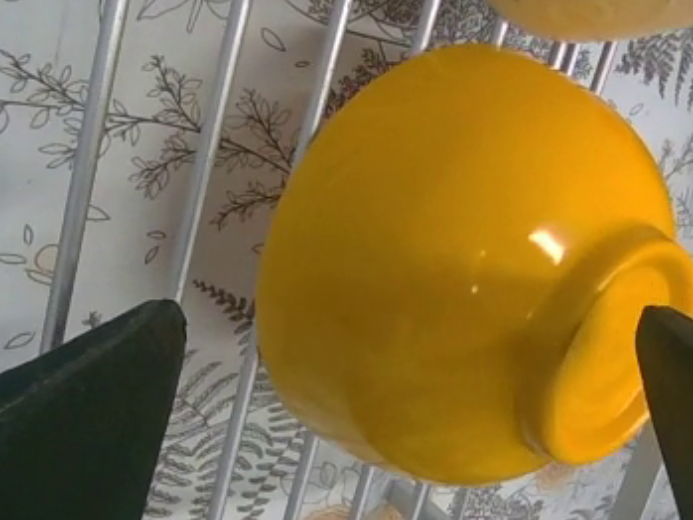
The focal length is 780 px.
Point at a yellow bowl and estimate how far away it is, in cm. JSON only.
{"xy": [467, 249], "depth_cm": 15.0}
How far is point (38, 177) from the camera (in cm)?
17.5
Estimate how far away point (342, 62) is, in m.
0.218
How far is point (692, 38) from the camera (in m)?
0.331
